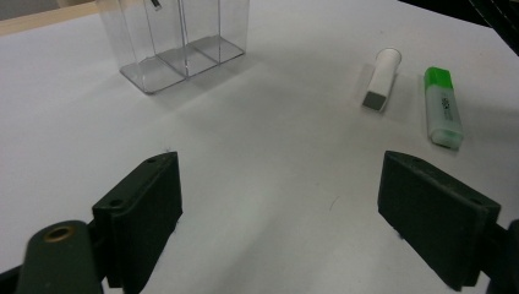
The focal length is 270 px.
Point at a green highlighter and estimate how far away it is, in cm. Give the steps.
Position in the image: (443, 121)
Edge pixels: (426, 111), (455, 106)
Size in pixels = √((455 − 426)² + (111 − 106)²) = 29 px
Actual size ≈ 2.6 cm
Depth = focal length × actual size / size in pixels = 270 × 2.6 / 29 = 24.2 cm
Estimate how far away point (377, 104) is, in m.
0.248
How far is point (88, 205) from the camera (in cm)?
16.4
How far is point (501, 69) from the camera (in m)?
0.342
